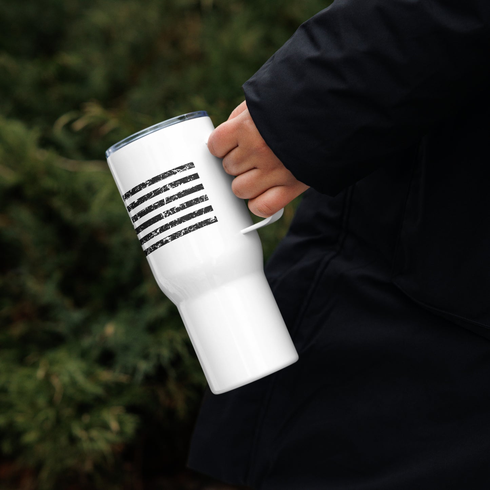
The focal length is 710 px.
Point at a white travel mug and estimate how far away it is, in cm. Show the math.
Pixel: (202, 250)
Edges: (151, 126), (258, 377)
Size in pixels = √((258 − 151)² + (377 − 126)²) = 273 px
Physical size ≈ 20.6 cm
Distance = focal length × physical size ÷ size in pixels = 710 × 20.6 ÷ 273 = 53.6 cm
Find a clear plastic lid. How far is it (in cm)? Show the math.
Pixel: (153, 129)
Edges: (105, 152), (204, 111)
Size in pixels = √((204 − 105)² + (152 − 111)²) = 107 px
Physical size ≈ 8.0 cm
Distance = focal length × physical size ÷ size in pixels = 710 × 8.0 ÷ 107 = 53.1 cm
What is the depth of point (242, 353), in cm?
53.0
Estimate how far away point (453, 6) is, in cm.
43.9
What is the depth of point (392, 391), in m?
0.563
